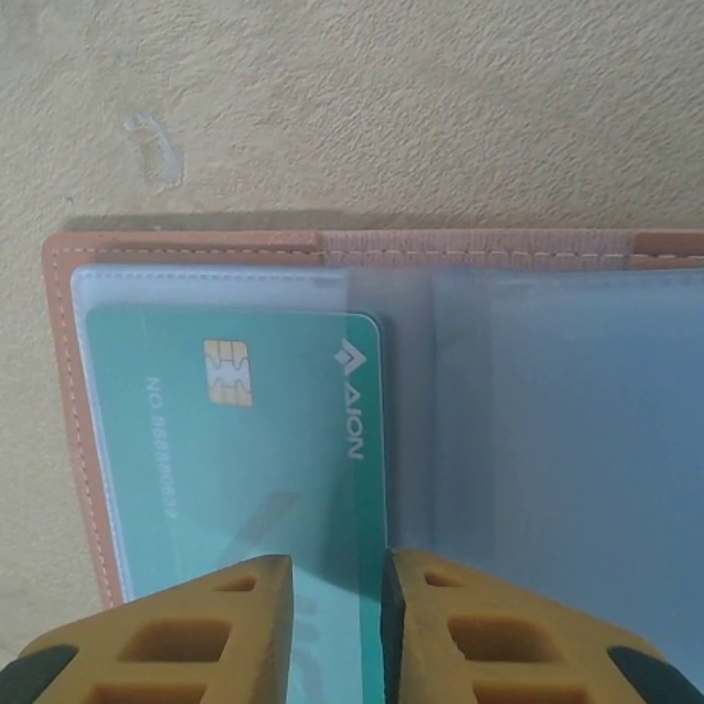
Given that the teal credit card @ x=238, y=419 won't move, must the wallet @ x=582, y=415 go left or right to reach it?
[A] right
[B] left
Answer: B
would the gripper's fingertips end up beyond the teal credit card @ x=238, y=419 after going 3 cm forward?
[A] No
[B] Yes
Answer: B
